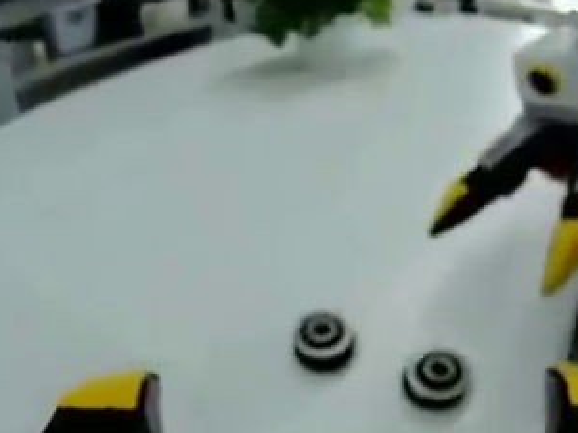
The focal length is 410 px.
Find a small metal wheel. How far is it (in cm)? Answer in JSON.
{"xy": [324, 345], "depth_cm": 25.7}
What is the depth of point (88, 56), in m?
1.752
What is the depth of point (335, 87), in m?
0.790
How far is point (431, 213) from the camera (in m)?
0.419
